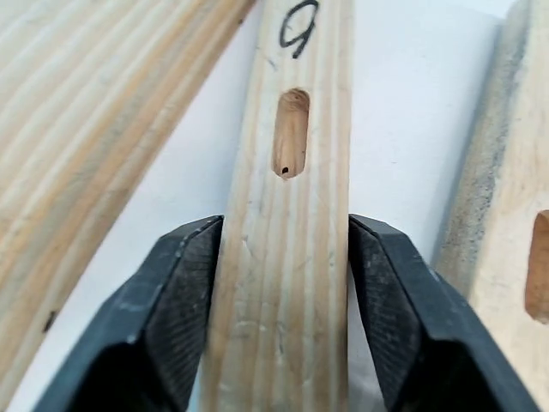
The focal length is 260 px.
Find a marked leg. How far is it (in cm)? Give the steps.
Location: (292, 206)
Edges: (228, 205), (348, 207)
Size in pixels = sqrt((348 - 228)**2 + (207 - 205)**2) = 120 px
True size ~ 4.0 cm
Depth = focal length * true size / size in pixels = 260 * 4.0 / 120 = 8.7 cm
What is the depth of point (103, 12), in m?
0.12
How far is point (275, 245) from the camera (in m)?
0.08
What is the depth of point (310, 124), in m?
0.10
